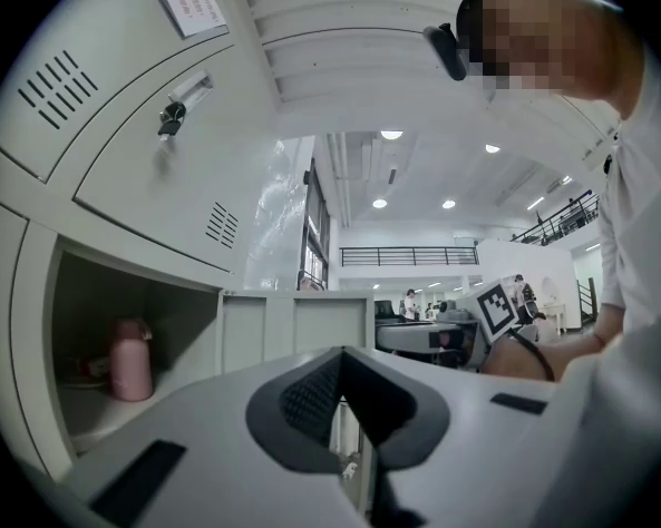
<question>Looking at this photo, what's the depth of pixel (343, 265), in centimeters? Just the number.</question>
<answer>635.0</answer>
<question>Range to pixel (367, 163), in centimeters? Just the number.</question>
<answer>406.8</answer>
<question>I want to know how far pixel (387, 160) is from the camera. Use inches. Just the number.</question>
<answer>154.9</answer>
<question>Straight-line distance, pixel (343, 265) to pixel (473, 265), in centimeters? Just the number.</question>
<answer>505.3</answer>
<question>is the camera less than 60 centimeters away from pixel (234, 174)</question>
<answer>yes</answer>
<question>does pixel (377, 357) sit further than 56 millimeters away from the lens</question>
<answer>yes</answer>
